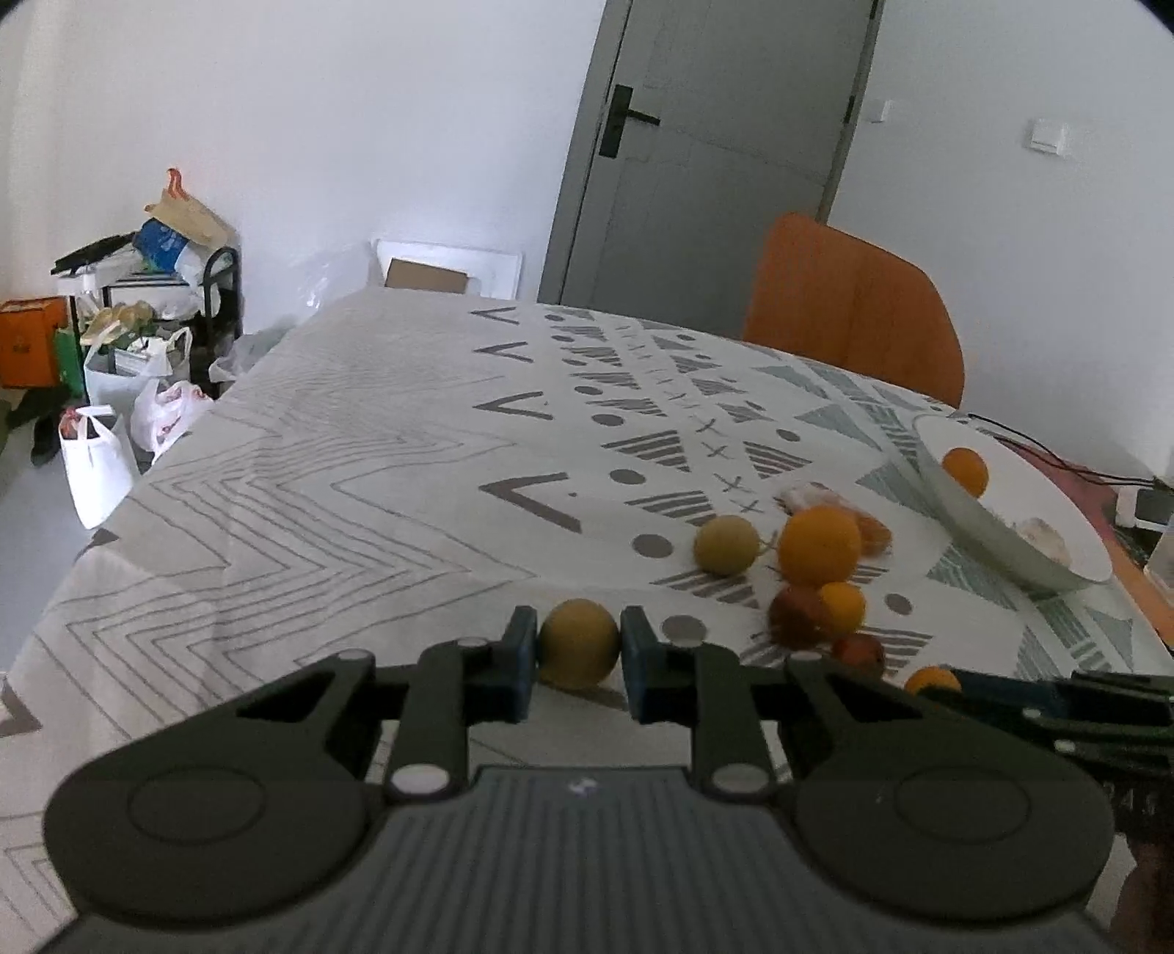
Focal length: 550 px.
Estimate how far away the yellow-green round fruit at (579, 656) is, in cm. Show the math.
True span ≈ 2.3 cm
Endpoints: (579, 599), (579, 688)
Apparent span = 688 − 599 = 89 px
Depth = focal length × true span / apparent span = 550 × 2.3 / 89 = 14.2 cm
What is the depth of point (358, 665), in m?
0.088
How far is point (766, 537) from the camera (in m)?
0.259
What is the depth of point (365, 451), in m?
0.240
